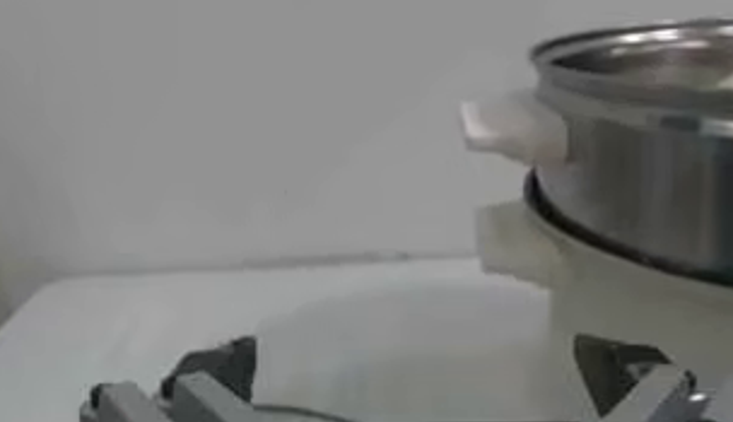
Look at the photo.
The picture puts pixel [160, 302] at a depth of 67.8 cm.
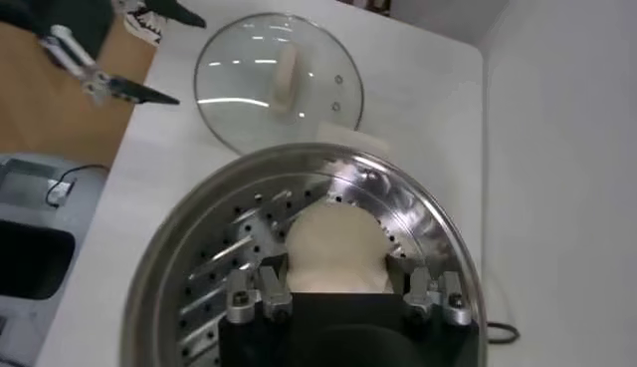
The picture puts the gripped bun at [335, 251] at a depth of 22.8 cm.
